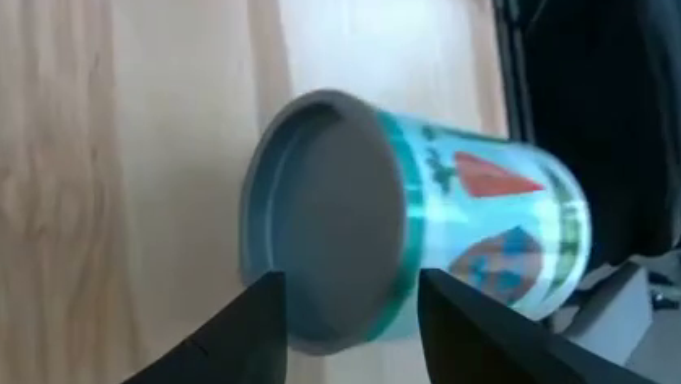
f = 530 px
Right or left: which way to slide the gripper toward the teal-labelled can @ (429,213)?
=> Right.
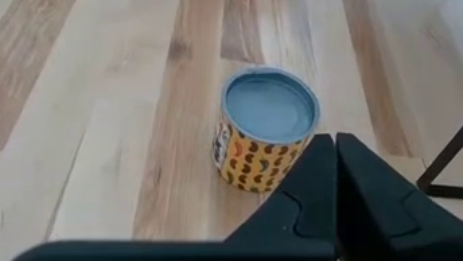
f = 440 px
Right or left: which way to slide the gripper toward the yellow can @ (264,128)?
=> Left.
